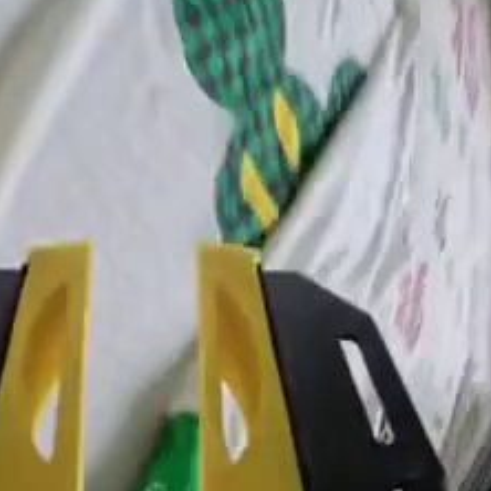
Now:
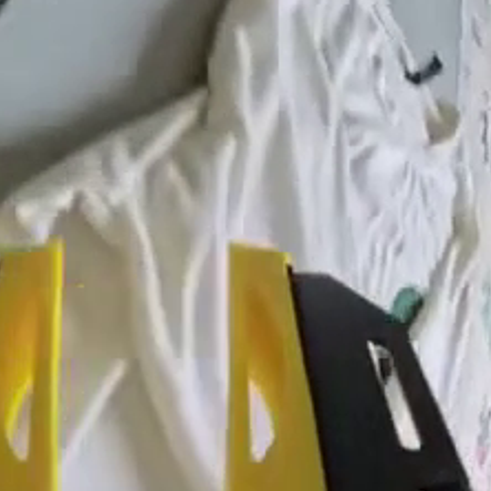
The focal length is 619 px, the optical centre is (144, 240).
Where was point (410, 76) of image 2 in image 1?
out of view
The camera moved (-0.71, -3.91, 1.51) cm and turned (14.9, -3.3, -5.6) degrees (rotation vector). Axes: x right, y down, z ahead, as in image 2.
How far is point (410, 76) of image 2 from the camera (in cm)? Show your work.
Match in image 1: out of view, so can't triangulate
Depth ~ 44.0 cm
